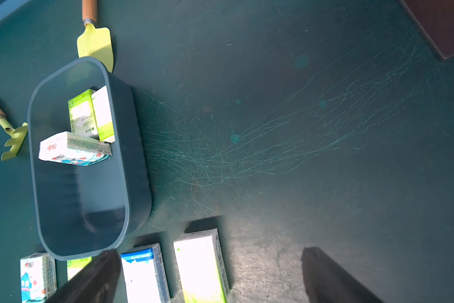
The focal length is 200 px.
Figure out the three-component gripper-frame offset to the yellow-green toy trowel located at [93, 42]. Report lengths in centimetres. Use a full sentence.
The move that takes the tool tip to the yellow-green toy trowel located at [93, 42], in its own frame, is 19.9cm left, 9.2cm up and 32.1cm forward.
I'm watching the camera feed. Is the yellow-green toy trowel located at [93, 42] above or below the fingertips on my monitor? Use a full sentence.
The yellow-green toy trowel located at [93, 42] appears above the fingertips in the frame.
